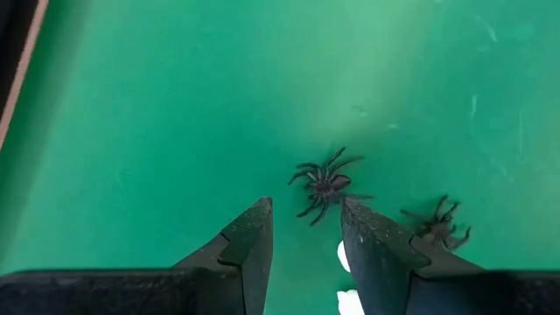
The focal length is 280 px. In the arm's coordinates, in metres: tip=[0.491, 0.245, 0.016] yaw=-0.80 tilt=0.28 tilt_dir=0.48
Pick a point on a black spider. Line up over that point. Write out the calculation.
Black spider: pixel (327, 183)
Spot straight below the gripper: (304, 203)
Error right in the image ≈ 0.010 m
Error up in the image ≈ 0.009 m
Image right, in the arm's axes = (cos(yaw), sin(yaw)) = (cos(-0.80), sin(-0.80)) = (0.697, -0.717)
Image up, in the arm's axes = (-sin(yaw), cos(yaw)) = (0.717, 0.697)
Move = error right × image right + error up × image up = 0.010 × (0.697, -0.717) + 0.009 × (0.717, 0.697) = (0.013, -0.001) m
New position = tip + move = (0.491, 0.245) + (0.013, -0.001) = (0.504, 0.244) m
Distance to move = √(0.013² + (-0.001)²) = 0.013 m
Lined up before the move (within 0.02 m)? 0.013 < 0.02, so yes
